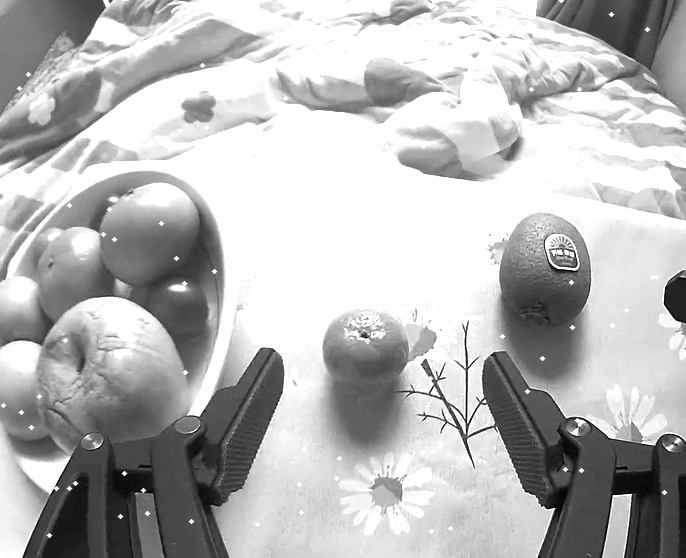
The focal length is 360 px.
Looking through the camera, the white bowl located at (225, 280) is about 154 mm away.
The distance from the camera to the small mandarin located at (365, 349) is 140 mm.
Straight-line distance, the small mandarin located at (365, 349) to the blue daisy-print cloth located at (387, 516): 79 mm.
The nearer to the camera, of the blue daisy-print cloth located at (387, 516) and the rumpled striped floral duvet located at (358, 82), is the blue daisy-print cloth.
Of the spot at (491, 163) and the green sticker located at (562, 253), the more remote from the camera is the spot at (491, 163).
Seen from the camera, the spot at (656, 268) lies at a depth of 172 mm.
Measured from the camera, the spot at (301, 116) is 539 mm away.
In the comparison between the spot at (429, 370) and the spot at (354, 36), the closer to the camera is the spot at (429, 370).
